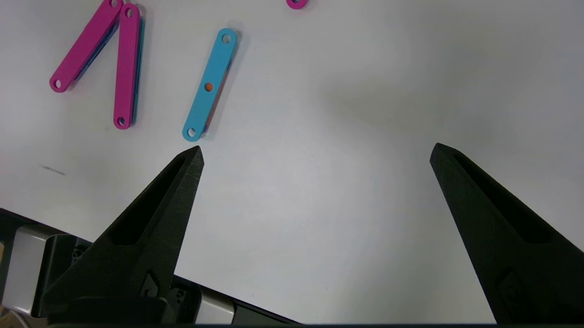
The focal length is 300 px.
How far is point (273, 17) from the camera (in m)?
0.293
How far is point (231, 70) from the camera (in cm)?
30.7
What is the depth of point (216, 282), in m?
0.347
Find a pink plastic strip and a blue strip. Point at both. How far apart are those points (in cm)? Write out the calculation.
Pink plastic strip: at (102, 21), depth: about 30.8 cm
Blue strip: at (224, 49), depth: about 29.2 cm
Offset in the image plane: about 13.7 cm
Depth offset = 30.8 - 29.2 = 1.6 cm
Distance = sqrt(offset in the image plane^2 + depth offset^2) = sqrt(13.7^2 + 1.6^2) = 13.8 cm
